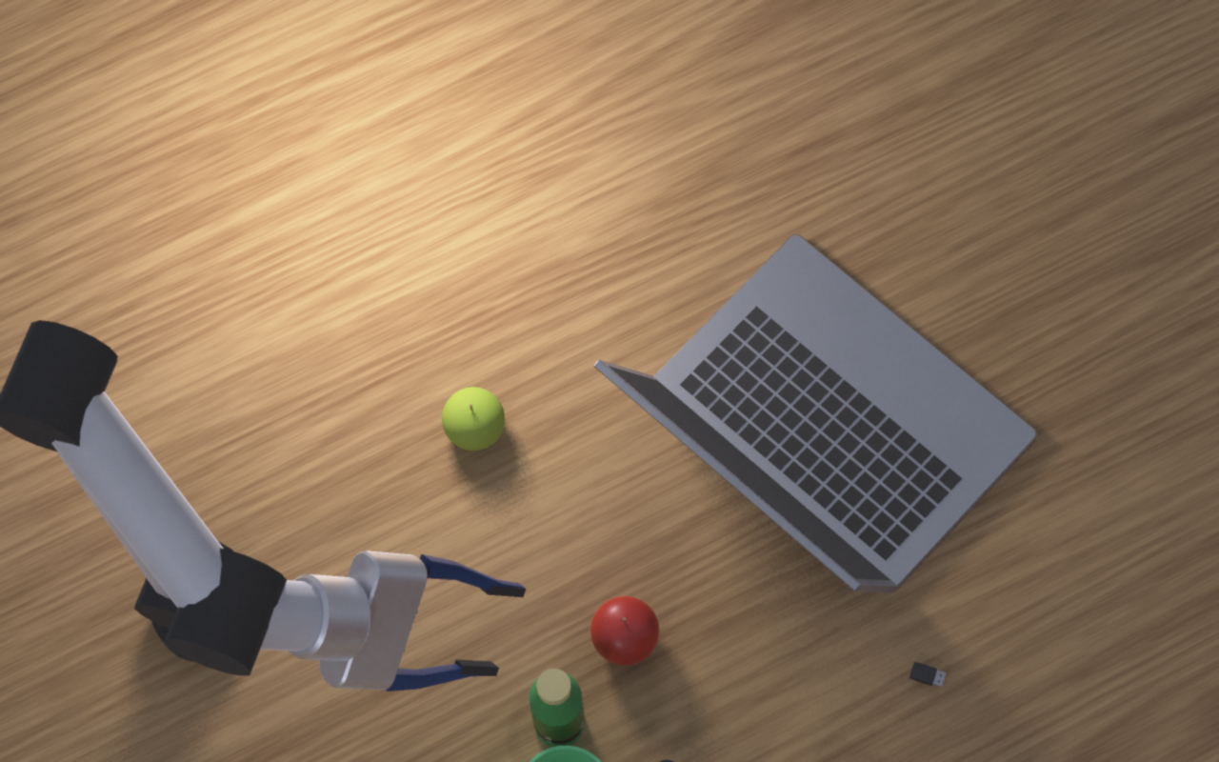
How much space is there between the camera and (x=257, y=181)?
2.879 metres

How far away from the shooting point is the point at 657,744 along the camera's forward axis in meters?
2.666

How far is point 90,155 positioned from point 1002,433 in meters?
0.950

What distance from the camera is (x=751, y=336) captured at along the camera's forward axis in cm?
279.6

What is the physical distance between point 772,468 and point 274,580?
691 mm

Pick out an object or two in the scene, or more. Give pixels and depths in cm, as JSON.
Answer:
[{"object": "plug", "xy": [927, 674], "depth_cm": 267.6}, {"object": "bottle", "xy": [557, 708], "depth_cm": 256.1}]

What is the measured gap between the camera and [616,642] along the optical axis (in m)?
2.646

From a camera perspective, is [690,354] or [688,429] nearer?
[688,429]

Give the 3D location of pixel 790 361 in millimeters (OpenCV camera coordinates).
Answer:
(176, -19, 2784)

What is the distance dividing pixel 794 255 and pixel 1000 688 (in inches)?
18.55

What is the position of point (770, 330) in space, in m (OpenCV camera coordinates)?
(0.157, -0.049, 2.796)

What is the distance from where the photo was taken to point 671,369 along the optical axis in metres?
2.785

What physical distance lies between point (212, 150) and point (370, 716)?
0.610m

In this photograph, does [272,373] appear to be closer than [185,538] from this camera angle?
No

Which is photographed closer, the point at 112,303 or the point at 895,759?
the point at 895,759

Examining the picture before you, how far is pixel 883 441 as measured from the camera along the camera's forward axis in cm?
275.3

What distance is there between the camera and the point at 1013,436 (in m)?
2.753

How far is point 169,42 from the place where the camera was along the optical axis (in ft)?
9.634
